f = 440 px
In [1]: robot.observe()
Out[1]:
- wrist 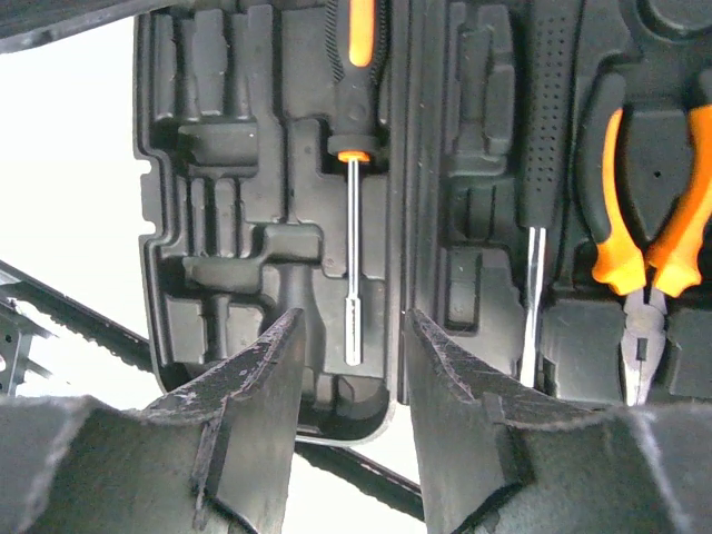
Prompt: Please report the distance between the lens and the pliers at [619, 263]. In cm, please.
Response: 18.6

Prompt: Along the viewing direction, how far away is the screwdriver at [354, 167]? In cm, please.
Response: 21.1

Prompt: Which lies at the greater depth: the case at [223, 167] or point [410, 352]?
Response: case at [223, 167]

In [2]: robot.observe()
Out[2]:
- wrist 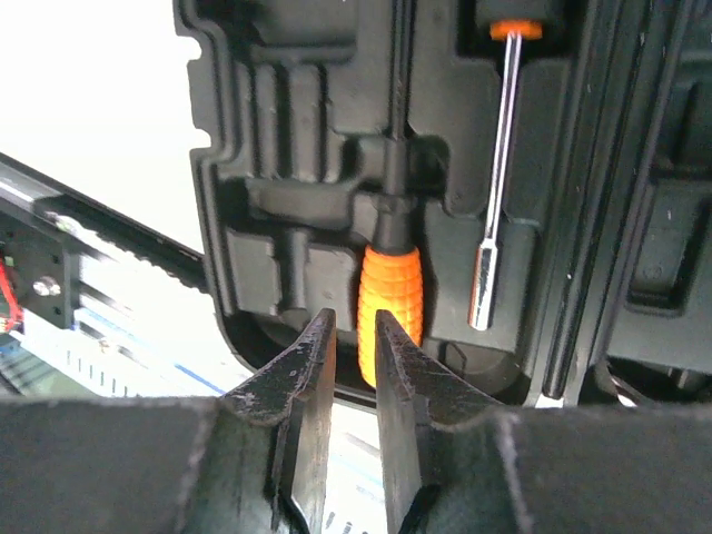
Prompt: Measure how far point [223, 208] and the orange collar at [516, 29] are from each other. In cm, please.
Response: 13.3

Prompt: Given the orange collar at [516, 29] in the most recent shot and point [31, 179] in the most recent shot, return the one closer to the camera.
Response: orange collar at [516, 29] in the most recent shot

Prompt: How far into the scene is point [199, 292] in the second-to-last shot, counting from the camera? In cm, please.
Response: 25.1

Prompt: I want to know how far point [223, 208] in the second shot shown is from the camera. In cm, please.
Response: 19.2

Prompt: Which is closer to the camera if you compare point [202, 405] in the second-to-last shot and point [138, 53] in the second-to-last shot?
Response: point [202, 405] in the second-to-last shot

